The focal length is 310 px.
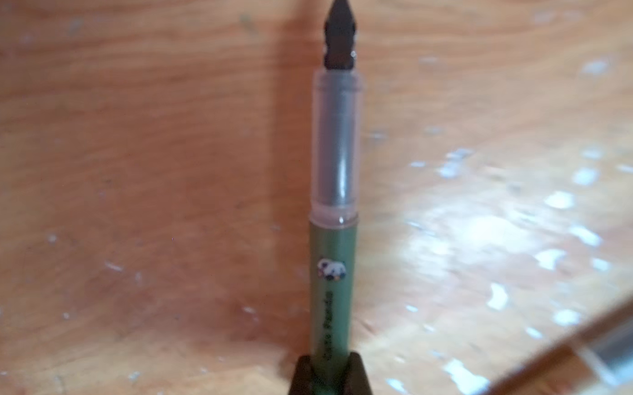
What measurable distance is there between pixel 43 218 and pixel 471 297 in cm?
12.9

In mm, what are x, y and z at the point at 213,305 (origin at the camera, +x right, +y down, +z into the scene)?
(-33, 32, 98)

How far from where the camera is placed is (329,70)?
61mm

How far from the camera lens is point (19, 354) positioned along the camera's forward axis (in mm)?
107

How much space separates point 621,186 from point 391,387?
9.0 centimetres

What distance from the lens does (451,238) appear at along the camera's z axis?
0.289ft

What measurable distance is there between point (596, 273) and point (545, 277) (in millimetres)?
15

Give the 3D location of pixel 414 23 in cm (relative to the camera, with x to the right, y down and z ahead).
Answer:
(2.3, -3.8, 7.0)

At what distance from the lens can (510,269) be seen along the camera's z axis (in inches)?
3.58

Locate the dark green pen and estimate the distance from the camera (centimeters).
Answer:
(334, 217), 6.9 centimeters

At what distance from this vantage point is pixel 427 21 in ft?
0.23

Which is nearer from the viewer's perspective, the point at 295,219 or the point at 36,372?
the point at 295,219

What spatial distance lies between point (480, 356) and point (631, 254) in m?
0.05

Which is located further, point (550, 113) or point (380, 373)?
point (380, 373)

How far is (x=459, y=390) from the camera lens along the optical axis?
0.11 m

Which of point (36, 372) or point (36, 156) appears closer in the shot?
point (36, 156)

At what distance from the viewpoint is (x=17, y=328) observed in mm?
103

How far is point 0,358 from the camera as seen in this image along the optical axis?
0.11m
